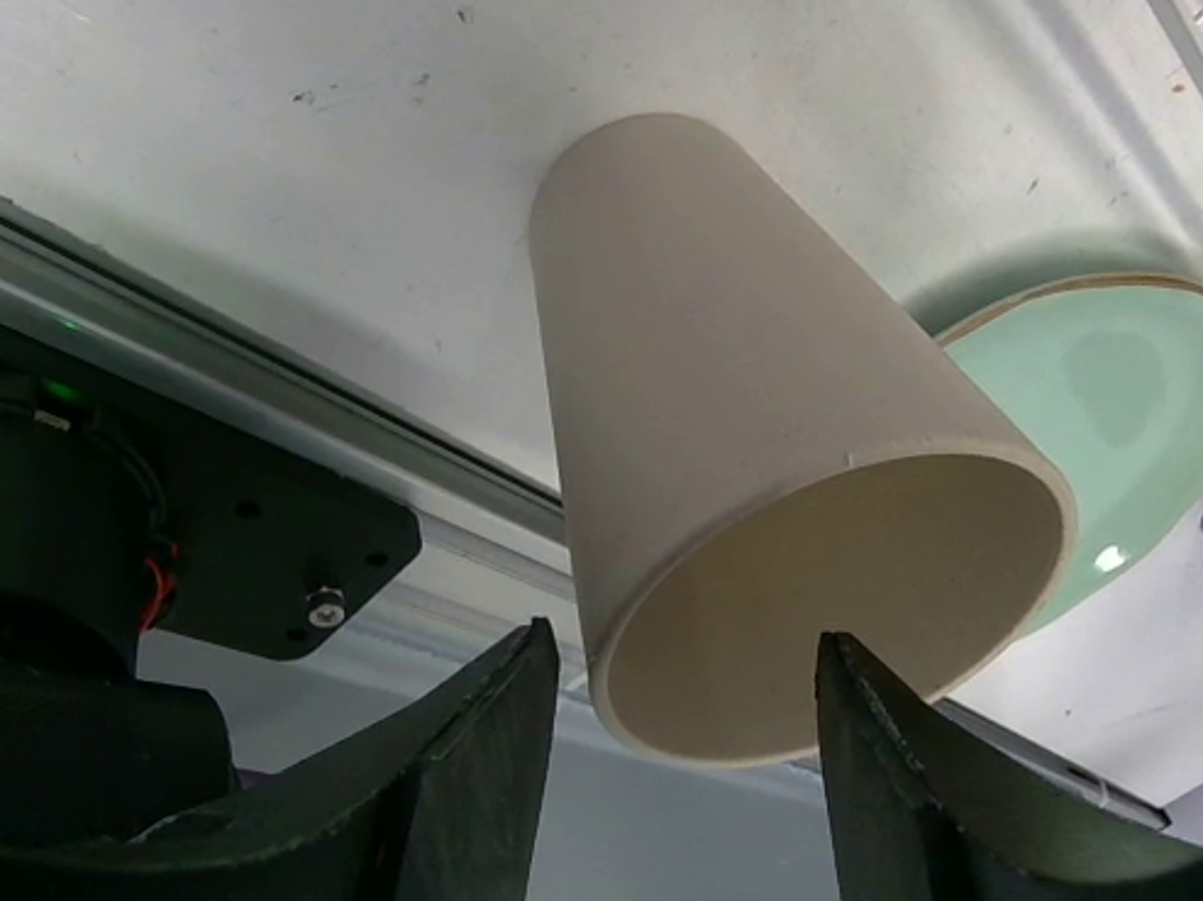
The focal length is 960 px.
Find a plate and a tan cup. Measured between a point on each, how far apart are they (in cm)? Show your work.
Plate: at (1123, 372), depth ≈ 32.6 cm
Tan cup: at (786, 474), depth ≈ 12.4 cm
Offset across the image ≈ 13.8 cm
Depth offset = 32.6 - 12.4 = 20.2 cm
Total distance = sqrt(offset across the image^2 + depth offset^2) = sqrt(13.8^2 + 20.2^2) = 24.5 cm
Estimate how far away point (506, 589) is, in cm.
32.5
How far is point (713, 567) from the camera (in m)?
0.208
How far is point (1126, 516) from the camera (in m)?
0.388
